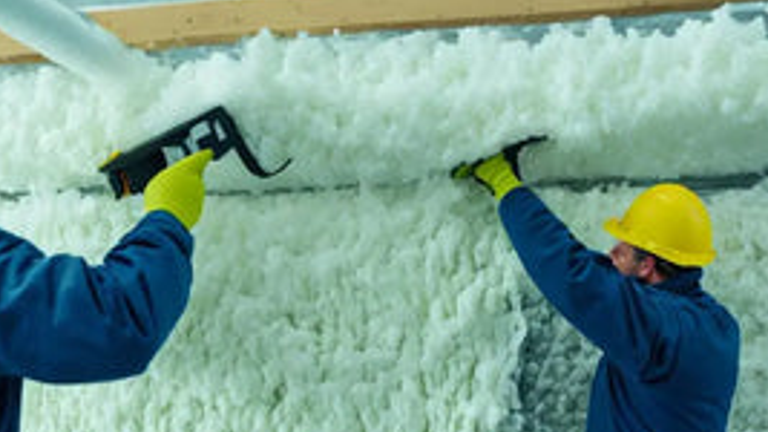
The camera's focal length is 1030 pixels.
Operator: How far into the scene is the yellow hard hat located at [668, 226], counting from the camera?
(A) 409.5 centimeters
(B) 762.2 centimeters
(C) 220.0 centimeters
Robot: C
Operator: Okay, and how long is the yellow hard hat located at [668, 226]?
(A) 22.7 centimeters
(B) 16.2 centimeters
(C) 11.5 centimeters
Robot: A
